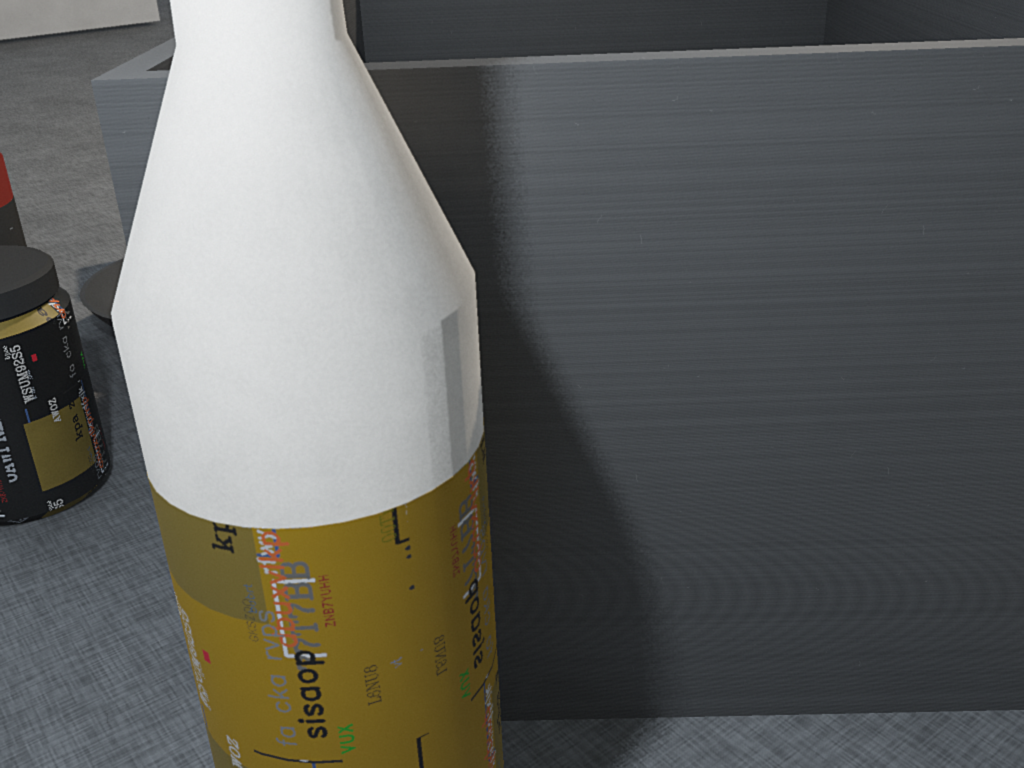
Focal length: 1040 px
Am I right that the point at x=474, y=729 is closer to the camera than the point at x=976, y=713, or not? yep
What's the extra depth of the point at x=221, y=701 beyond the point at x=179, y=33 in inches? 1.8 in
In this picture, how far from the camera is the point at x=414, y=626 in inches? 8.8 in
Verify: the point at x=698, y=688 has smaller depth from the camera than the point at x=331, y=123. nope
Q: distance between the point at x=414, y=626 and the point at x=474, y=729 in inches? 1.8 in
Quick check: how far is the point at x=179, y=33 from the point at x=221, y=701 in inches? 5.7 in
